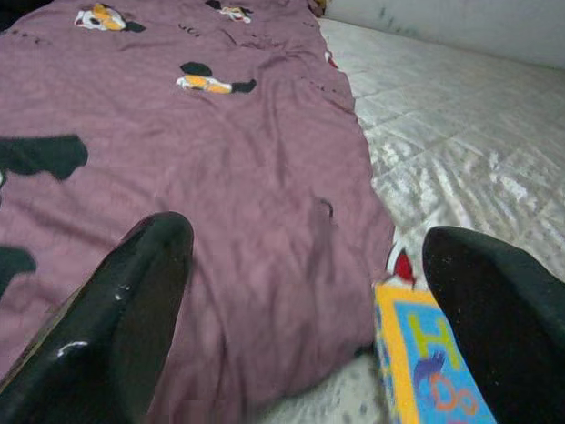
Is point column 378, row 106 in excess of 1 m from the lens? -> No.
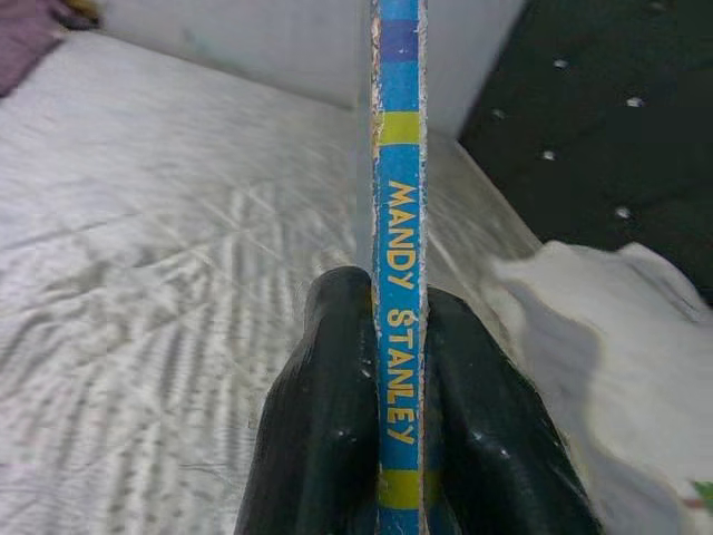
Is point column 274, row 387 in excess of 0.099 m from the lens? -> No.
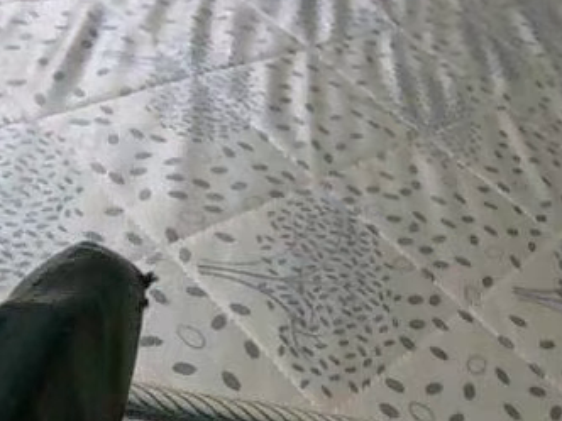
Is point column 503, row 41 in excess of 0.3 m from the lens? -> Yes.
